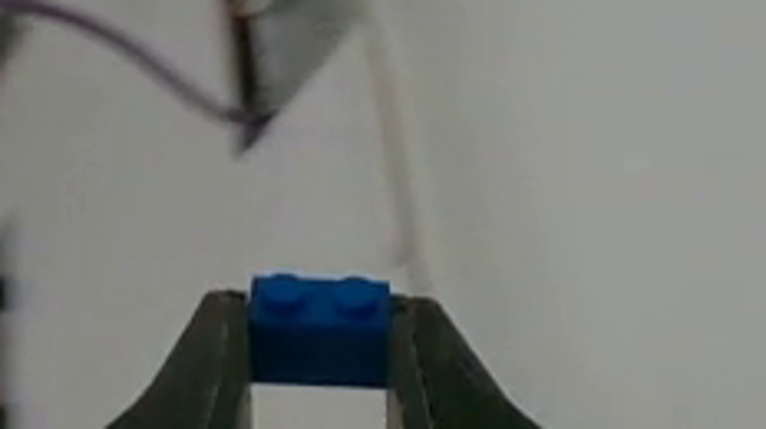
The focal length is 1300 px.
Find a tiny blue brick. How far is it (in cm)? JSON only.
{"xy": [318, 334], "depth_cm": 14.0}
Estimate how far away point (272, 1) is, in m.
0.684
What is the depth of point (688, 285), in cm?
41.1
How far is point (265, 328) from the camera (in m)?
0.139
